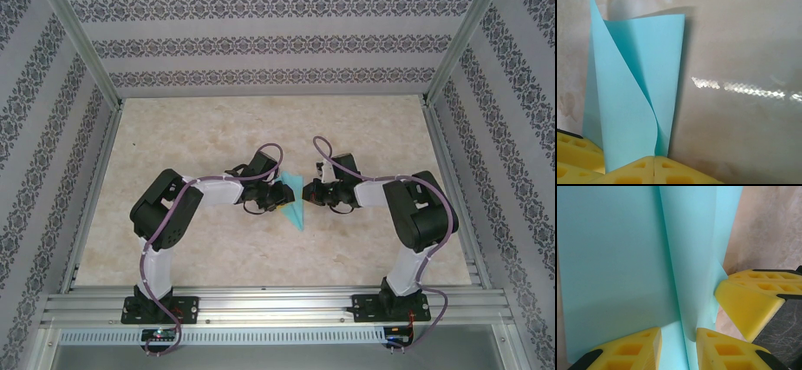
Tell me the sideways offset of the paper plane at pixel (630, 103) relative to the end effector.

left by 0.013 metres

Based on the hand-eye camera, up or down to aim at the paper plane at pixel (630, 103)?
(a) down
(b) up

(b)

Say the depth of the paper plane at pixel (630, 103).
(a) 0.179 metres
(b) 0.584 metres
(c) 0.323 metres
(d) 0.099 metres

(d)

